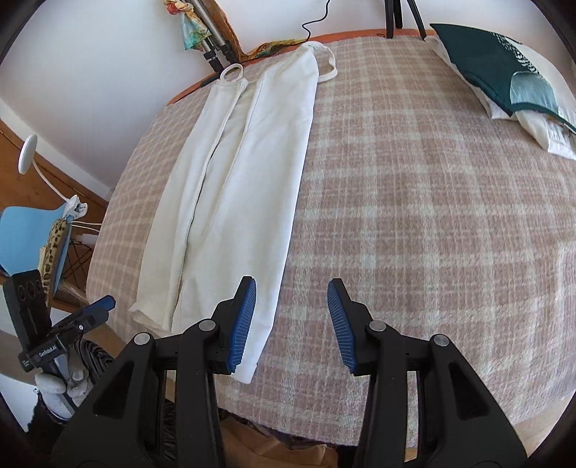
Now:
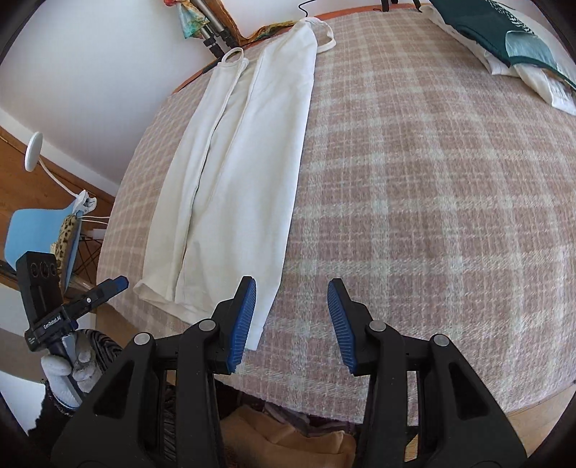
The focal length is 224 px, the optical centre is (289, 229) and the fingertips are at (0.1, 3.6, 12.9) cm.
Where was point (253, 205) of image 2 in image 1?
[250, 246]
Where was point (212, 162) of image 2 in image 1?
[209, 191]
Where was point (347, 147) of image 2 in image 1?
[342, 196]
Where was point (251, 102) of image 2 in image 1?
[249, 133]
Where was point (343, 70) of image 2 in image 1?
[343, 105]
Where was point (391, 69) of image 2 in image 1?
[392, 110]
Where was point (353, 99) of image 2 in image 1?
[351, 142]
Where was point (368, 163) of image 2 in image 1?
[360, 215]
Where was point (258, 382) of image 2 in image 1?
[251, 408]
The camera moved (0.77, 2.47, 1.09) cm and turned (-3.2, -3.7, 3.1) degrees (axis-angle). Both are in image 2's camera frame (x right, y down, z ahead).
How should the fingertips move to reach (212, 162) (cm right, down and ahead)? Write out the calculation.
In image 1: (209, 191)
Lens distortion: too large to triangulate
Depth by eye: about 23.3 cm
Right of the camera: about -8.6 cm
Down from the camera: about -7.5 cm
Offset = (right, down, depth) - fingertips = (-8.6, -7.5, 23.3) - (0.1, 3.6, 12.9) = (-8.7, -11.1, 10.4) cm
Would closing now pinch that exact spot? no
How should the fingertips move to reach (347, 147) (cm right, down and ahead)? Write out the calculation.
In image 1: (342, 196)
Lens distortion: too large to triangulate
Depth by eye: about 16.1 cm
Right of the camera: about 4.5 cm
Down from the camera: about -6.4 cm
Offset = (right, down, depth) - fingertips = (4.5, -6.4, 16.1) - (0.1, 3.6, 12.9) = (4.4, -10.0, 3.2) cm
Would closing now pinch that exact spot? no
